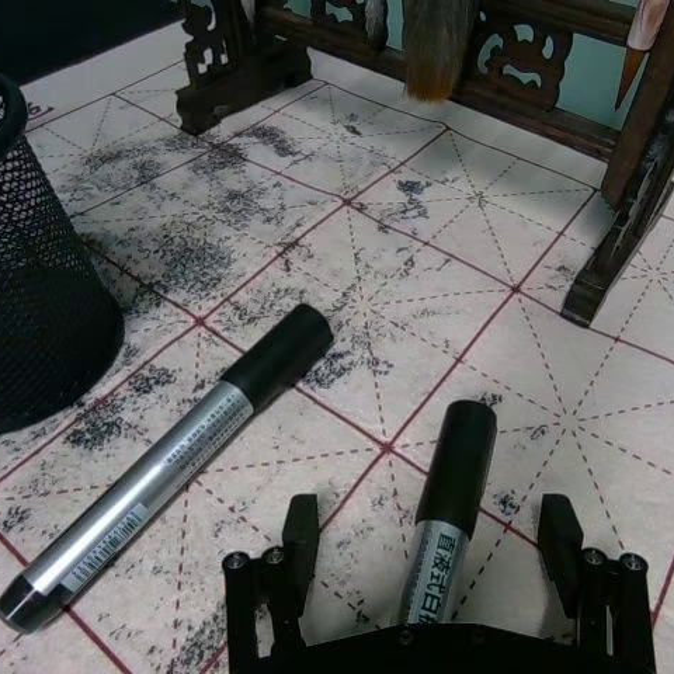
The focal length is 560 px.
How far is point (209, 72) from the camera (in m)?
0.318
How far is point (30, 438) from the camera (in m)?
0.197
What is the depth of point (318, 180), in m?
0.301
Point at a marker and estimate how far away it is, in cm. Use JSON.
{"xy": [277, 361], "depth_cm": 20.6}
